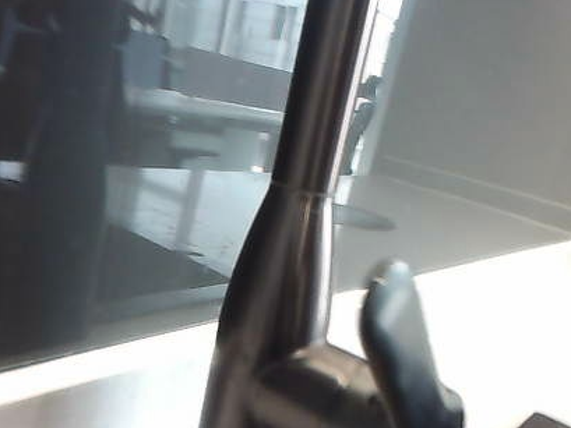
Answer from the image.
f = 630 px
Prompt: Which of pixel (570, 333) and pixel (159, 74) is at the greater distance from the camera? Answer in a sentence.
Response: Ranking pixel (570, 333) and pixel (159, 74) by depth, the farther comes out as pixel (570, 333).

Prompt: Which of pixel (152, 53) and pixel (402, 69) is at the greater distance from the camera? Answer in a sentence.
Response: Ranking pixel (152, 53) and pixel (402, 69) by depth, the farther comes out as pixel (402, 69).

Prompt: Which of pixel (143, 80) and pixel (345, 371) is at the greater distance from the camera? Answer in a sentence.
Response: Ranking pixel (143, 80) and pixel (345, 371) by depth, the farther comes out as pixel (143, 80).

